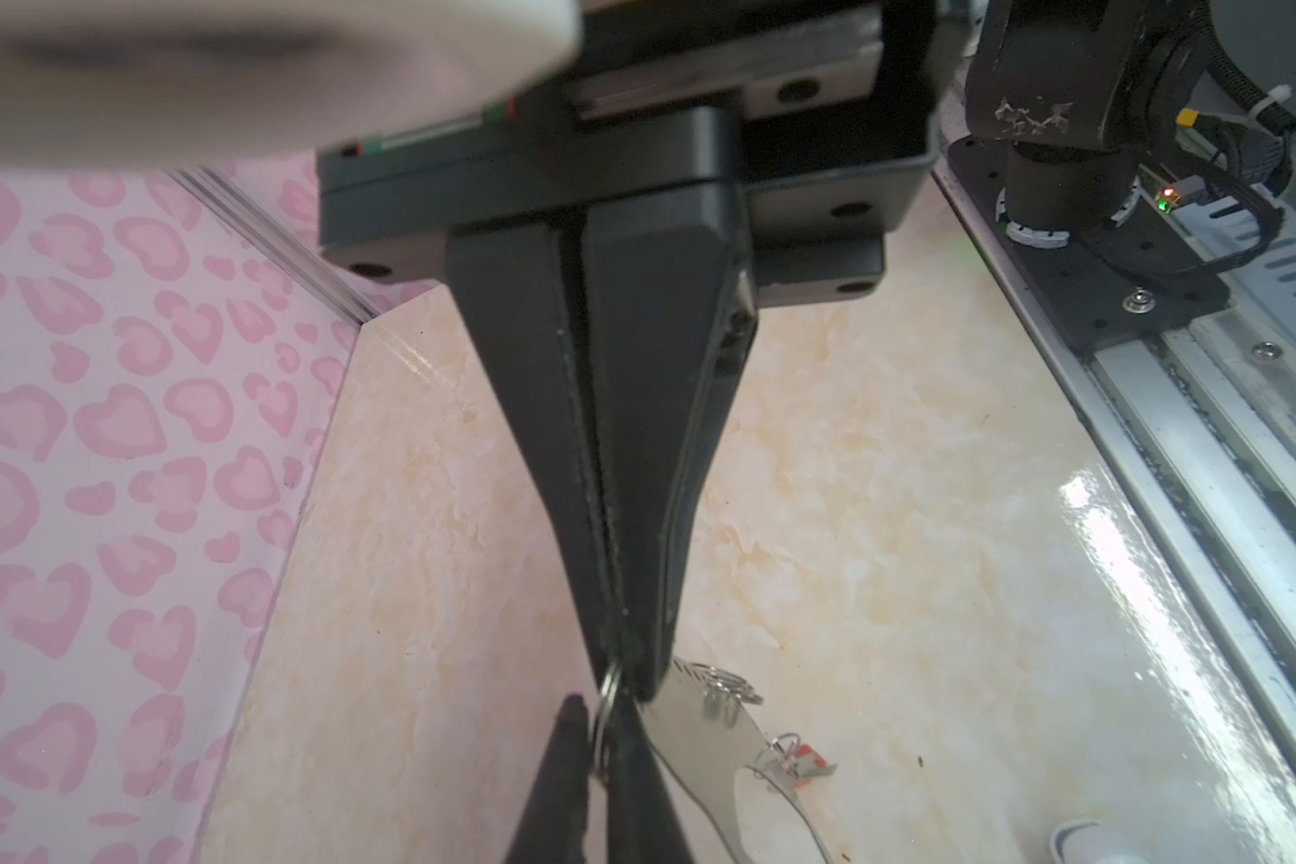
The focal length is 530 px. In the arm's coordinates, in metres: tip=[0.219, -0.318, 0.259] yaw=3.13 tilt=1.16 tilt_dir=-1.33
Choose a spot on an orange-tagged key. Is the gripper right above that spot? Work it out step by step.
Orange-tagged key: pixel (808, 762)
Where the gripper would land: (830, 793)
Error right in the image: about -0.008 m
Error up in the image: about 0.013 m
Image right, in the arm's axes = (cos(yaw), sin(yaw)) = (cos(3.13), sin(3.13)) = (-1.000, 0.012)
Image up, in the arm's axes = (-sin(yaw), cos(yaw)) = (-0.012, -1.000)
Move = error right * image right + error up * image up = -0.008 * (-1.000, 0.012) + 0.013 * (-0.012, -1.000) = (0.008, -0.013) m
Goal = tip + move = (0.219, -0.318) + (0.008, -0.013) = (0.227, -0.331) m
Length of the move = sqrt(0.008^2 + (-0.013)^2) = 0.015 m
Lined up (within 0.02 m)? 0.015 < 0.02, so yes
